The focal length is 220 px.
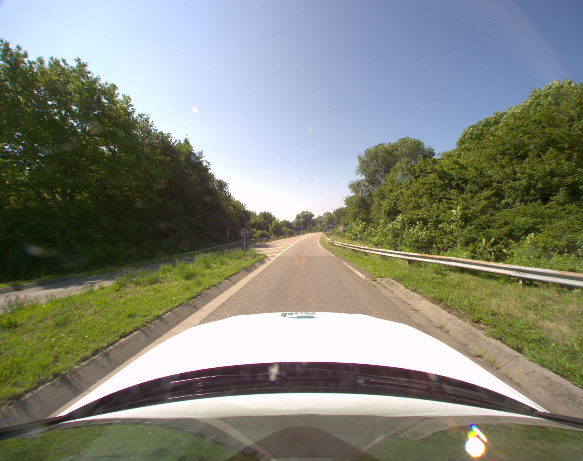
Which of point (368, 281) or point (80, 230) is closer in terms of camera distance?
point (368, 281)

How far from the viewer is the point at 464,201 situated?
12.1m

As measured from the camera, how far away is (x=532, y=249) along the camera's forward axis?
8.28 metres

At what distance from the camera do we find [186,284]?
17.4 ft

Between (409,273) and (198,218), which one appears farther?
(198,218)

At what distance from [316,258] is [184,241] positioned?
15940 millimetres

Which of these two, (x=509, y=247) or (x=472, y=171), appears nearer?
(x=509, y=247)

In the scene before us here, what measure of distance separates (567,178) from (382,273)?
395 inches

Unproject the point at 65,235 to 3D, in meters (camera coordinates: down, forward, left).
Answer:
(0.38, 13.50, 14.23)

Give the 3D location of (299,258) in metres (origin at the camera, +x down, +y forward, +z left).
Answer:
(1.63, 12.26, -0.23)

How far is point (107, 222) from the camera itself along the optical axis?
51.1 ft

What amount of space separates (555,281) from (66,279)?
15.6m

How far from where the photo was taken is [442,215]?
1284 centimetres

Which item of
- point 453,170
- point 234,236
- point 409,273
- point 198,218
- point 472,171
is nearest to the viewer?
point 409,273

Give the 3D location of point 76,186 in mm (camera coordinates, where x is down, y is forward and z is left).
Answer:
(-2535, 13237, 13283)

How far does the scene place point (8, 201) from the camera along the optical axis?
1160 cm

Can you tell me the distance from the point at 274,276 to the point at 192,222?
82.3 ft

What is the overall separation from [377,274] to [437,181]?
11077mm

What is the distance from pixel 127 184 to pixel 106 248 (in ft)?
17.5

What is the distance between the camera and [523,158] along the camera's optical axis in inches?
476

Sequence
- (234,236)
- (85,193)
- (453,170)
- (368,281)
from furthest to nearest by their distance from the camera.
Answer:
(234,236) > (85,193) > (453,170) > (368,281)

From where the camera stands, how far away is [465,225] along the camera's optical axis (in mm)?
11870

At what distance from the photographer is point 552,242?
7.82 meters
